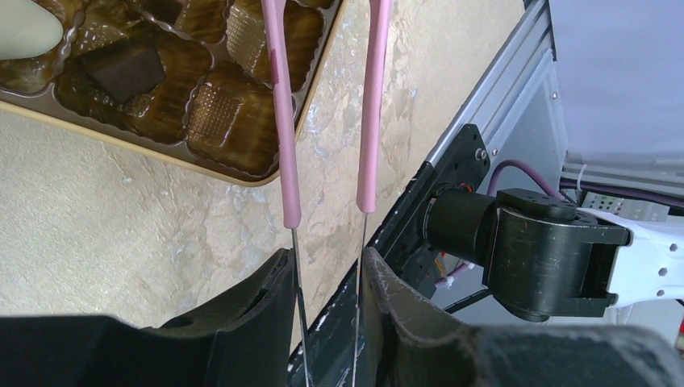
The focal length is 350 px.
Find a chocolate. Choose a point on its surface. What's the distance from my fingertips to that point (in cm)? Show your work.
Where the fingertips would meet: at (329, 255), depth ≈ 14.8 cm
Chocolate: at (122, 68), depth ≈ 13.5 cm
Ahead = object depth - fingertip depth = 13.5 - 14.8 = -1.3 cm
Right of the fingertips ≈ -8.1 cm
Down from the fingertips ≈ -7.6 cm
Total distance = √(ahead² + right² + down²) = √((-1.3)² + (-8.1)² + (-7.6)²) = 11.2 cm
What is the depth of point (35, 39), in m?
0.128
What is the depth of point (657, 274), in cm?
23.7
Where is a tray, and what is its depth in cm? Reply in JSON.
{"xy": [198, 122], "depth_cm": 15.6}
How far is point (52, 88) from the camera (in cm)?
11.0
